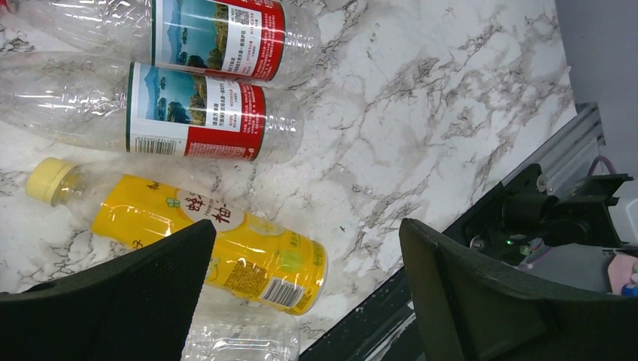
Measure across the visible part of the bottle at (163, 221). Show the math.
Actual size ≈ 21.6 cm
Edge pixels: (34, 169), (322, 286)
Apparent size = √((322 − 34)² + (286 − 169)²) = 311 px
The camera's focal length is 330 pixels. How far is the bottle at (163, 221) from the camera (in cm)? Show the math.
Distance from the camera = focal length × actual size ÷ apparent size = 330 × 21.6 ÷ 311 = 22.9 cm
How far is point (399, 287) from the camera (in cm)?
41.2
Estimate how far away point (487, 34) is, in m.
0.457
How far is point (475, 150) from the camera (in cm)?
46.1
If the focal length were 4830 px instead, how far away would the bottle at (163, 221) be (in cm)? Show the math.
Distance from the camera = focal length × actual size ÷ apparent size = 4830 × 21.6 ÷ 311 = 335.5 cm
